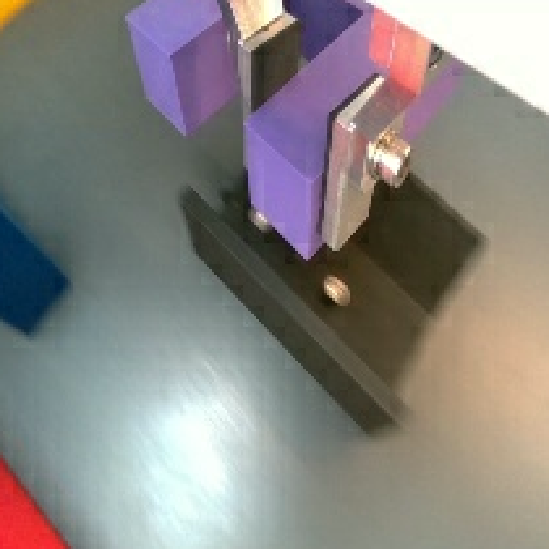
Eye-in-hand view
Q: From the camera, how far is the fixture at x=330, y=296 in centimetres? Roughly is fine. Format: JSON
A: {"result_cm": 21}
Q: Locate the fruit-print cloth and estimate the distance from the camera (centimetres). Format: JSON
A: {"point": null, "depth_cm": null}
